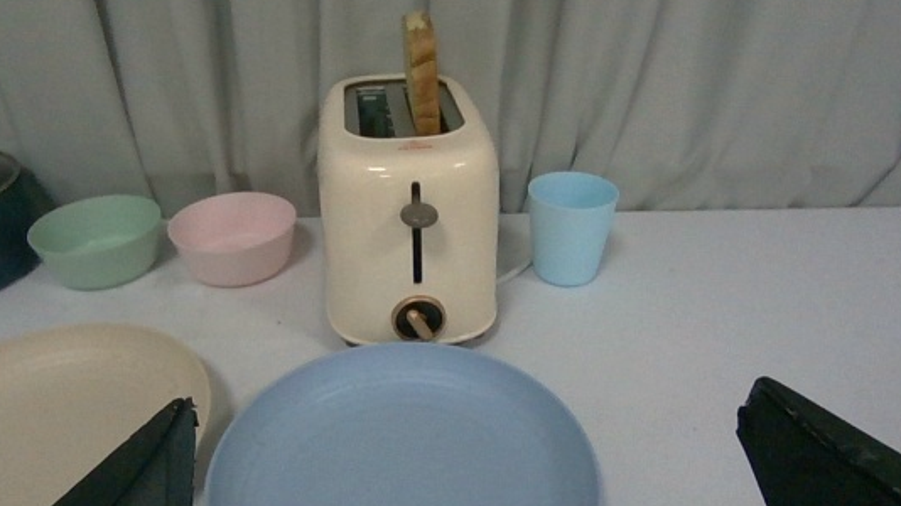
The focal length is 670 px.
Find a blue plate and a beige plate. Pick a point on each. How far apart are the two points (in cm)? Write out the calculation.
Blue plate: at (404, 498), depth ≈ 40.4 cm
Beige plate: at (7, 457), depth ≈ 43.4 cm
Gap in the image plane ≈ 25.8 cm
Depth gap = 43.4 − 40.4 = 3.0 cm
Total distance = √(gap in the image plane² + depth gap²) = √(25.8² + 3.0²) = 26.0 cm
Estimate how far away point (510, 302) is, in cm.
58.6
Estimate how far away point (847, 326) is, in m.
0.545
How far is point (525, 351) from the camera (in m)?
0.529
